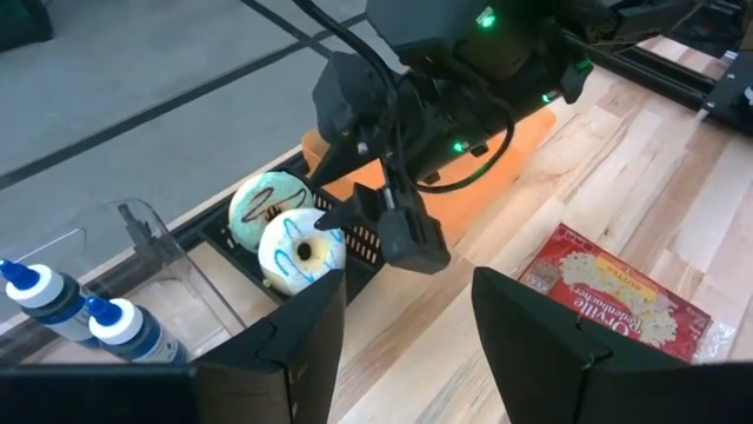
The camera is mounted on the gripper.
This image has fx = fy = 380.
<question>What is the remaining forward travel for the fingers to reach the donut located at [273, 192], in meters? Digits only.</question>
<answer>0.246</answer>
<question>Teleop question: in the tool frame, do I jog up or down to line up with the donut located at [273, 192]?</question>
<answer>down</answer>
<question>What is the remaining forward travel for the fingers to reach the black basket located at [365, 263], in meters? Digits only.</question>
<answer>0.258</answer>
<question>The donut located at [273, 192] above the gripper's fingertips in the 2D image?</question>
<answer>yes</answer>
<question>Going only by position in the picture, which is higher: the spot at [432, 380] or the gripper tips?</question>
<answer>the gripper tips</answer>
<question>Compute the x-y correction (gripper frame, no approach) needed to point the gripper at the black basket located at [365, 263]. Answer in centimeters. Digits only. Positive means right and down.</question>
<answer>[-2.5, 12.6]</answer>
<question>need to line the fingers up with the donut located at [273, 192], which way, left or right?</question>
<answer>left</answer>
